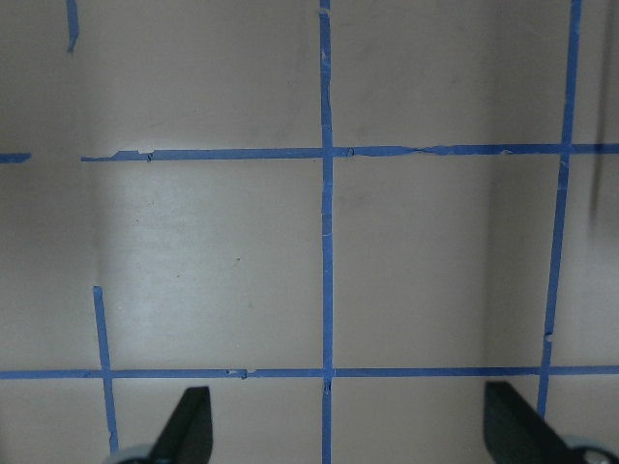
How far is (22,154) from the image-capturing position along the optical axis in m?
0.459

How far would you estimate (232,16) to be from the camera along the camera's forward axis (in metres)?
0.432

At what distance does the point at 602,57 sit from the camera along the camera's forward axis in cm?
43.4

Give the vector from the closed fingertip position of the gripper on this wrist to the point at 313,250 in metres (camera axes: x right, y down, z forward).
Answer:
(-0.009, -0.038, 0.313)

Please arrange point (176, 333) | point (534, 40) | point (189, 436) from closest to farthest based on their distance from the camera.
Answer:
point (189, 436)
point (534, 40)
point (176, 333)

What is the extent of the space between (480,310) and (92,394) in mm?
441

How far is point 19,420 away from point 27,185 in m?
0.274

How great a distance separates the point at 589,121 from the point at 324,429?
430 millimetres

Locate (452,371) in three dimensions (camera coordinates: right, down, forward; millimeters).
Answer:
(155, 154, 496)

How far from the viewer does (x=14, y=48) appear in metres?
0.440

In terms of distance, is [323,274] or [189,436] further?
[323,274]

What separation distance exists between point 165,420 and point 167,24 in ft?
1.389

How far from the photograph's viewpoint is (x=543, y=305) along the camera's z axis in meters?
0.481

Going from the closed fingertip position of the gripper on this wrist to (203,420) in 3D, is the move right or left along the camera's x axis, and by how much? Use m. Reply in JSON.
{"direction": "left", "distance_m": 0.044}

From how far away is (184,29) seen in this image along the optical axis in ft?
1.427

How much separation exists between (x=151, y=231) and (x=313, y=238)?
0.560 ft

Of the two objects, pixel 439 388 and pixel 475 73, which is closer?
pixel 475 73

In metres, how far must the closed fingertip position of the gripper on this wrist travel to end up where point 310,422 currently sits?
0.385

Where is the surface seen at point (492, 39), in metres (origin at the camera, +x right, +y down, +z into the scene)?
(0.175, -0.186, 0.433)

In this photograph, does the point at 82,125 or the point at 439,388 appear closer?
the point at 82,125

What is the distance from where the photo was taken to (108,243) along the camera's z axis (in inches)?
18.70

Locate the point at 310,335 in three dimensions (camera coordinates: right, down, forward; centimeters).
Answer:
(-0.1, 11.3, 49.1)

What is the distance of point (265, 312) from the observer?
487 millimetres

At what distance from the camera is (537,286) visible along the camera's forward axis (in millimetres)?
477

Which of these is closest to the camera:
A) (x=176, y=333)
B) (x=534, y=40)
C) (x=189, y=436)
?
(x=189, y=436)

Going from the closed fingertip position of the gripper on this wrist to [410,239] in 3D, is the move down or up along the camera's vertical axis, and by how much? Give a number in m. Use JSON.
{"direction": "up", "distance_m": 0.050}

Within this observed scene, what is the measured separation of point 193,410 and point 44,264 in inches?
17.08
